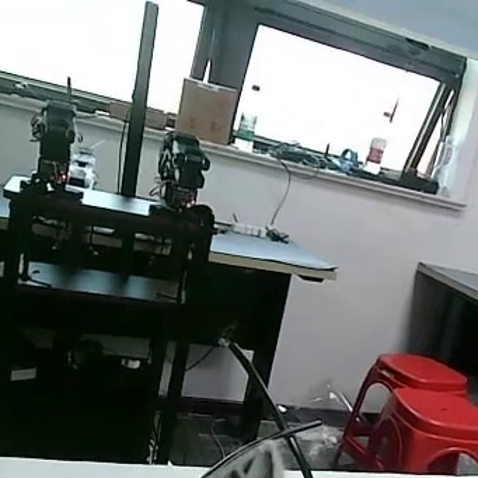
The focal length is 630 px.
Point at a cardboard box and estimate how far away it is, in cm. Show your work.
Position in the image: (208, 105)
Edges: (180, 106), (232, 117)
Size in pixels = sqrt((232 - 180)**2 + (117 - 106)**2) = 53 px
Physical size ~ 10.9 cm
Distance = focal length * physical size / size in pixels = 630 * 10.9 / 53 = 129.6 cm
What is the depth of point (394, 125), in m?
1.531
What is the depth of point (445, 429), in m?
1.041
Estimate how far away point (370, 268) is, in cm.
158.0
